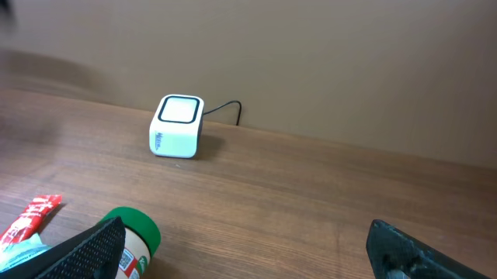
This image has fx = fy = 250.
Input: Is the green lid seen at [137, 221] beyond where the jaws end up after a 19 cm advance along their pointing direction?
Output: No.
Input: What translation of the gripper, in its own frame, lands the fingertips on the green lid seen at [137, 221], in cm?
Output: 10.8 left, then 10.6 down, then 11.8 forward
